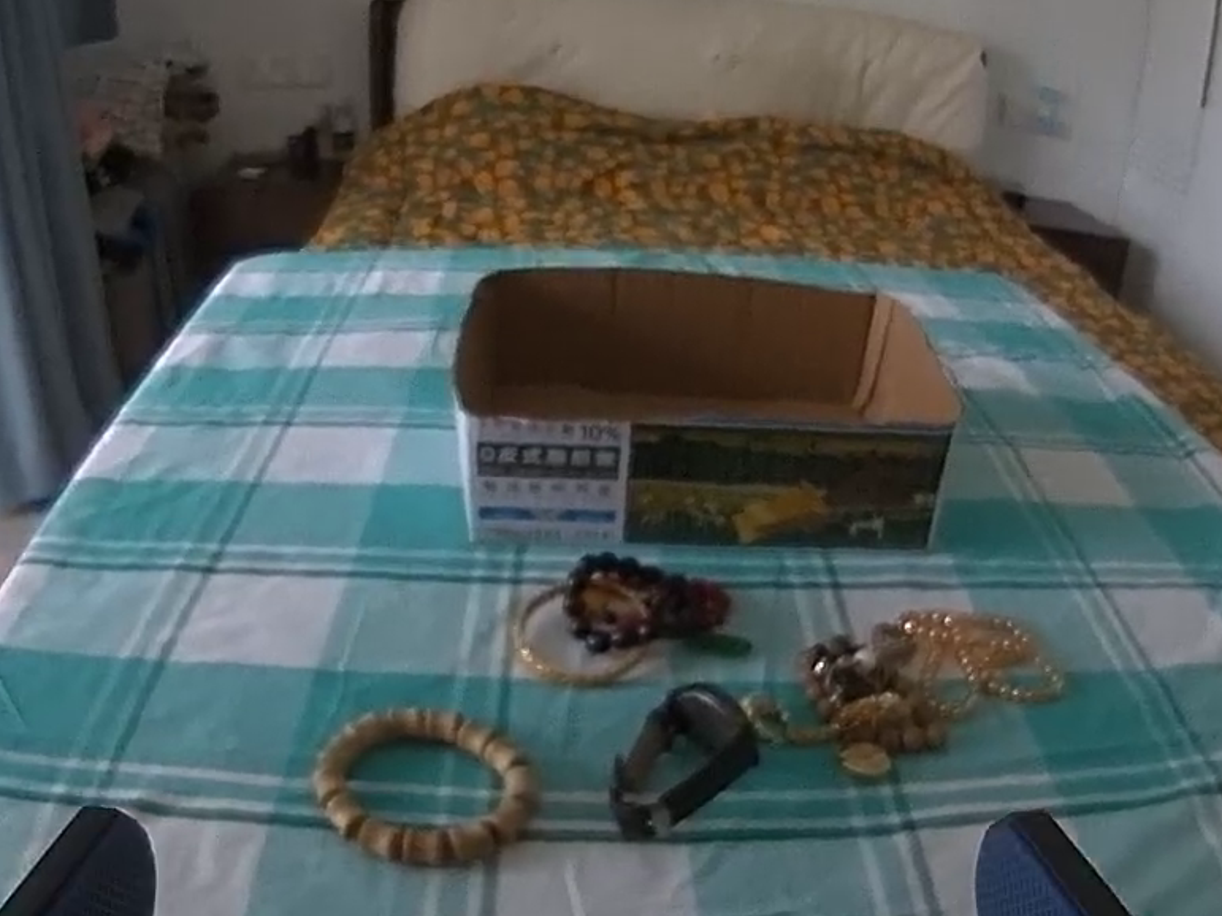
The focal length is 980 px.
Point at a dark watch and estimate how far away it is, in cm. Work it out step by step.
Pixel: (698, 715)
Opposite edges: (612, 807), (742, 706)
Span in pixels = √((742 - 612)² + (807 - 706)²) = 165 px
Real span ≈ 6.8 cm
Distance from the camera = focal length × real span / span in pixels = 980 × 6.8 / 165 = 40.4 cm
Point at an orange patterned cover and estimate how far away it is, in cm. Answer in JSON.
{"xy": [477, 164], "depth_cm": 220.2}
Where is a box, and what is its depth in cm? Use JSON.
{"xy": [628, 450], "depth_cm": 51.8}
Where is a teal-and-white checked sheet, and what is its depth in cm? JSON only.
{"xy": [249, 571], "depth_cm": 51.9}
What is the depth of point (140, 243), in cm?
224.0
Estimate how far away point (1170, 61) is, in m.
2.35
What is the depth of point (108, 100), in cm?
214.9
